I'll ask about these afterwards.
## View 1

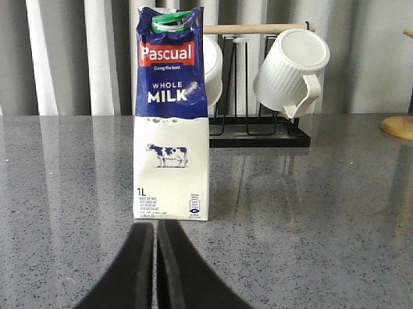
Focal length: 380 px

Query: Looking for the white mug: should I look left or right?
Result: Right
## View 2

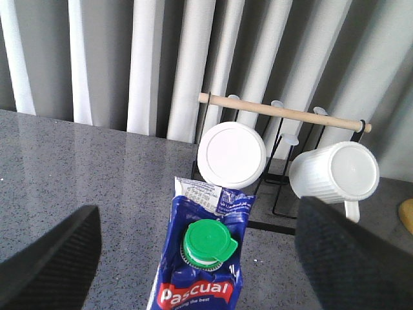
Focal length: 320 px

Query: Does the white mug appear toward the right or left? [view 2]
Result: Right
